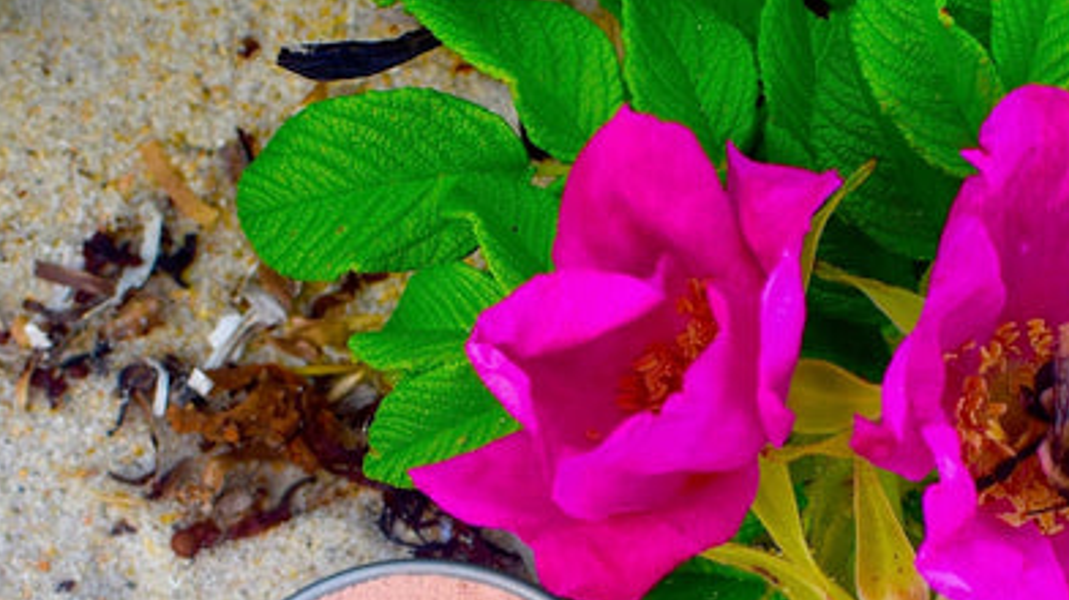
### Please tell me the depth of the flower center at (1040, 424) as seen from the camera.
It's roughly 0.262 meters from the lens.

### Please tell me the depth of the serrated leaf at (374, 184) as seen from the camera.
It's roughly 0.300 meters from the lens.

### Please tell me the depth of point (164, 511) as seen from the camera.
It's roughly 0.426 meters from the lens.

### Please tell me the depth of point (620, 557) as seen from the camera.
It's roughly 0.250 meters from the lens.

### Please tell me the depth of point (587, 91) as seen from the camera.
It's roughly 0.297 meters from the lens.

